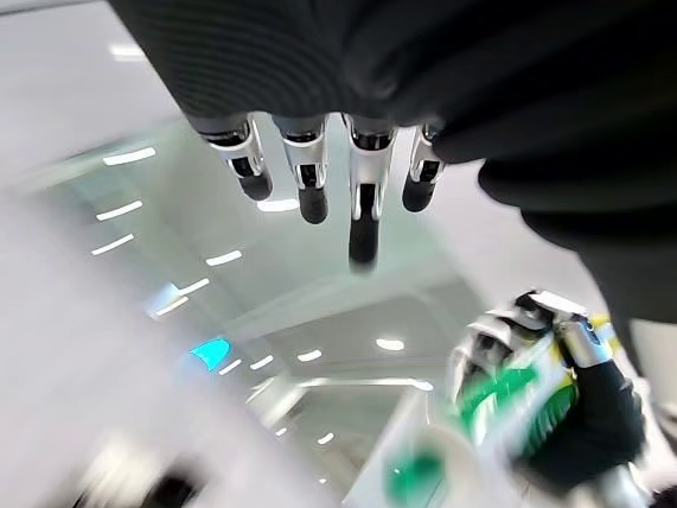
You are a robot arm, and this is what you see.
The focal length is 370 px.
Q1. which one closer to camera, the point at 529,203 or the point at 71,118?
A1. The point at 529,203

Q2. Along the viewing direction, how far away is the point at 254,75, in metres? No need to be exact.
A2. 0.07 m

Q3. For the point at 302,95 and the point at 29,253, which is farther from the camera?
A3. The point at 29,253

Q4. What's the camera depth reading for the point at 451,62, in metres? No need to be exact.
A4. 0.05 m

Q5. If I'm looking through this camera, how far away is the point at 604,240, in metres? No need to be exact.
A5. 0.08 m

